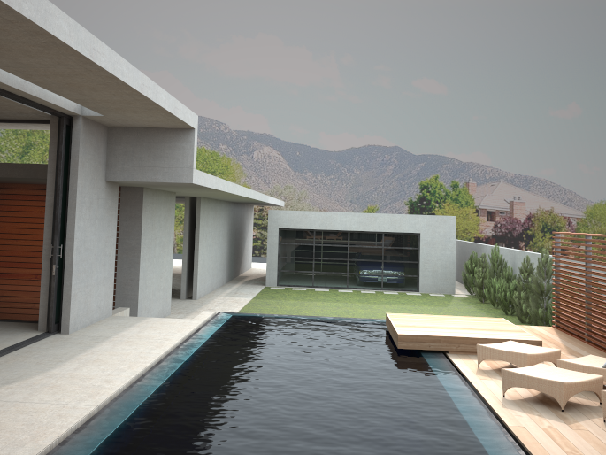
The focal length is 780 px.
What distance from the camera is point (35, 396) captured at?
7.81 metres

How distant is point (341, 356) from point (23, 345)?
4.24 metres

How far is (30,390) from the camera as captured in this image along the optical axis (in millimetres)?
8020

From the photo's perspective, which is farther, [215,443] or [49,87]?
[49,87]

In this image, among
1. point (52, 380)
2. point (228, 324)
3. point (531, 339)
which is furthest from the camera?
point (228, 324)

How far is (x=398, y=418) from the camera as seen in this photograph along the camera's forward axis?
24.9ft

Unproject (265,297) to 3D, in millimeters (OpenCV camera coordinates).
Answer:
(-1164, 2157, 24534)

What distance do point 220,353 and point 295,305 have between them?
11.9 metres

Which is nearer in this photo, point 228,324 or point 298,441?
point 298,441

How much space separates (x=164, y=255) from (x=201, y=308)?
10.1 feet

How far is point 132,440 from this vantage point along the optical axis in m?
6.51

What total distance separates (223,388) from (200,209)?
14600 mm

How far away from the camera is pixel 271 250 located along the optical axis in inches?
1133

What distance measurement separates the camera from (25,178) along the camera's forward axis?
1327cm

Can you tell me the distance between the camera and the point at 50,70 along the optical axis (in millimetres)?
7891

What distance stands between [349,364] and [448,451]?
146 inches

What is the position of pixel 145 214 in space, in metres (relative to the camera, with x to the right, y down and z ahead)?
(-3.25, -0.27, 16.08)

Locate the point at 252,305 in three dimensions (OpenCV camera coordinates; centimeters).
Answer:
(-142, 216, 2207)

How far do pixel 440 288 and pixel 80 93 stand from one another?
2096 cm

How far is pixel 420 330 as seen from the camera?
1182cm

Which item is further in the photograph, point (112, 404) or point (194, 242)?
point (194, 242)

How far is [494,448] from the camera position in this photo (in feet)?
22.2

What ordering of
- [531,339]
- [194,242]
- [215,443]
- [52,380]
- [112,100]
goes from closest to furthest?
1. [215,443]
2. [52,380]
3. [112,100]
4. [531,339]
5. [194,242]
